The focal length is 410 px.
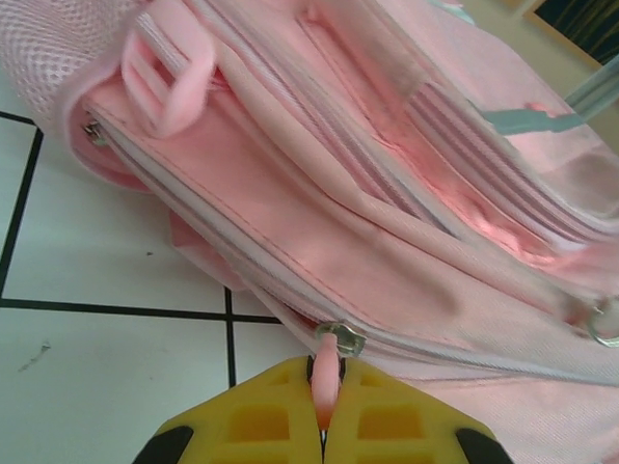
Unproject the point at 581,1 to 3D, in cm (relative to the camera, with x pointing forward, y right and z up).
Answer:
(57.3, 38.3, 32.5)

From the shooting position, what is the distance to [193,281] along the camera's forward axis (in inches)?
8.41

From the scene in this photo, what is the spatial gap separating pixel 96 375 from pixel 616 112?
33.23 inches

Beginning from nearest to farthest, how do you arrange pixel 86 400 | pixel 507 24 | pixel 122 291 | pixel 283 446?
pixel 283 446 < pixel 86 400 < pixel 122 291 < pixel 507 24

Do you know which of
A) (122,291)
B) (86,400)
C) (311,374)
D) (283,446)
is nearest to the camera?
(283,446)

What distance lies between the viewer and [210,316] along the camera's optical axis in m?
0.208

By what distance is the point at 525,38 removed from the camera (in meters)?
0.609

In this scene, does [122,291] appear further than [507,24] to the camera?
No

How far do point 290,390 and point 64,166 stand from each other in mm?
191

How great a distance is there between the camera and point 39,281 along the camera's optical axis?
6.92 inches

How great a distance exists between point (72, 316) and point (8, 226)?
0.050 meters

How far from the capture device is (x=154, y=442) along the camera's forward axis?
0.198ft

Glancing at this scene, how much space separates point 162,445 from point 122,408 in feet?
0.418

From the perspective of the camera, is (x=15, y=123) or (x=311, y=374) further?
(x=15, y=123)

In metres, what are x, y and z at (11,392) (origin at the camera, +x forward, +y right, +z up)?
(0.151, -0.110, -0.060)

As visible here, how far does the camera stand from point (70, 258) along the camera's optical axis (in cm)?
18.7

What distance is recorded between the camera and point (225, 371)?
0.197 metres

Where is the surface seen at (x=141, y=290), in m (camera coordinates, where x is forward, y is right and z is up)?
(0.197, -0.080, -0.028)

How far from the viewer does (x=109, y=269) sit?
0.194 m

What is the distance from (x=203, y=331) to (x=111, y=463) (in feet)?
0.214

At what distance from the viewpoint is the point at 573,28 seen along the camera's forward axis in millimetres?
608

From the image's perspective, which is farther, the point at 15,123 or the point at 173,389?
the point at 15,123
